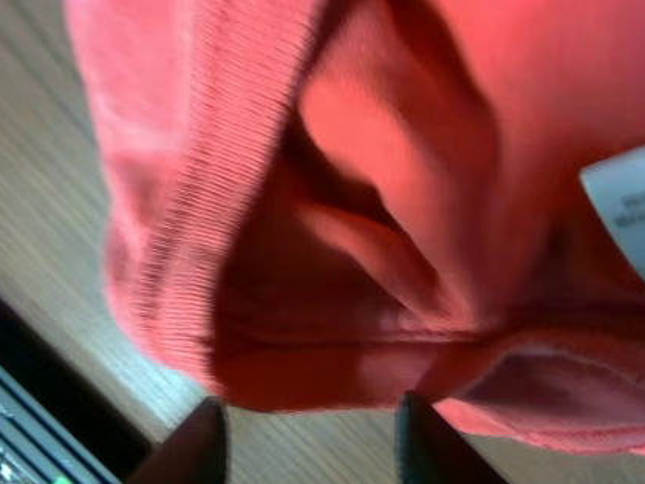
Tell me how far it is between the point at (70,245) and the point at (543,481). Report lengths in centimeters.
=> Around 19.2 centimeters.
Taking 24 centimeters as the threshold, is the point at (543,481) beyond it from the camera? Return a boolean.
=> False
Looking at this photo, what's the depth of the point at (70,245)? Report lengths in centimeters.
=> Around 19.8 centimeters.
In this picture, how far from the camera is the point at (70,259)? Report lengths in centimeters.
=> Around 20.1 centimeters.
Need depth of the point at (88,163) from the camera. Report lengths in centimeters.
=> Around 17.7 centimeters.
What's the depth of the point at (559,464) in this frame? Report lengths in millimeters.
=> Around 157 millimeters.
